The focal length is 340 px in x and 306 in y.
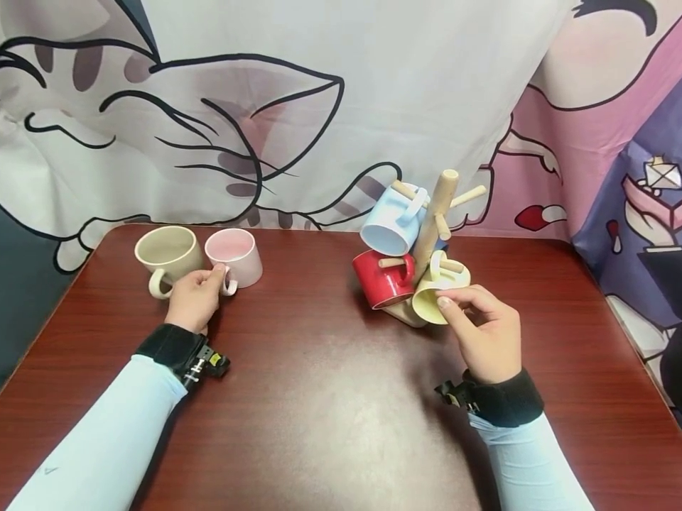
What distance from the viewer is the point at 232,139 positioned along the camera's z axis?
1.817 ft

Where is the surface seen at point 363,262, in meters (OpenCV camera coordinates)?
(0.038, 0.013, 0.561)

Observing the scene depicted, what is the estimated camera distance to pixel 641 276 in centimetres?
55.3

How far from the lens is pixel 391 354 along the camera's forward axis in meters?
0.559

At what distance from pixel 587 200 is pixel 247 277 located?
0.636 meters

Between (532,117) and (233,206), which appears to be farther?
(233,206)

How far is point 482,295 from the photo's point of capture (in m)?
0.388

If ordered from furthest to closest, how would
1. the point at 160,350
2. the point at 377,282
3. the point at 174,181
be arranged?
the point at 174,181 > the point at 377,282 > the point at 160,350

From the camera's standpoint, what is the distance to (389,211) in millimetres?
466

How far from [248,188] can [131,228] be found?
0.281 m

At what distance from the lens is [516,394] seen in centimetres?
34.3

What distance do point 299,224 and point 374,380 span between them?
38.5 cm

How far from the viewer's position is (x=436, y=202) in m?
0.420

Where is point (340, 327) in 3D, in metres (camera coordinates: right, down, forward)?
(0.000, 0.138, 0.590)

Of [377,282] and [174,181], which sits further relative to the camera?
[174,181]

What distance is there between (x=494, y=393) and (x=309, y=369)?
29.0cm

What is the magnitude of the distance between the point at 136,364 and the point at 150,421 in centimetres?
7.5

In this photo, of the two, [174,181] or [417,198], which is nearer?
[417,198]

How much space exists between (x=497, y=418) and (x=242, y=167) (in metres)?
0.559

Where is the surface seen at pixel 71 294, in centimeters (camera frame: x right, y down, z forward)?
(-46.3, 7.4, 61.9)

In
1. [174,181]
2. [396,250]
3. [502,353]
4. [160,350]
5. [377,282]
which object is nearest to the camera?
[502,353]

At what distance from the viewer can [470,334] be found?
0.361 m

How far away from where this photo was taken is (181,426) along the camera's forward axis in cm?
48.5
